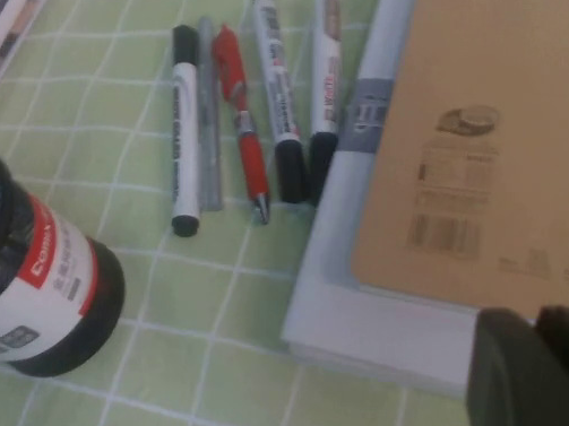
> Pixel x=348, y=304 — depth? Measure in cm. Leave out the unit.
29.9
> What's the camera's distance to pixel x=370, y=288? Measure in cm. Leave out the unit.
29.3
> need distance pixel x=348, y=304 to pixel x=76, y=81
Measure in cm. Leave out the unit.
27.2
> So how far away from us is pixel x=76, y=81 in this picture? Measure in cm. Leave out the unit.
46.7
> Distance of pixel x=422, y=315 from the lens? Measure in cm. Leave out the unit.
28.7
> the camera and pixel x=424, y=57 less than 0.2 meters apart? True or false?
False.
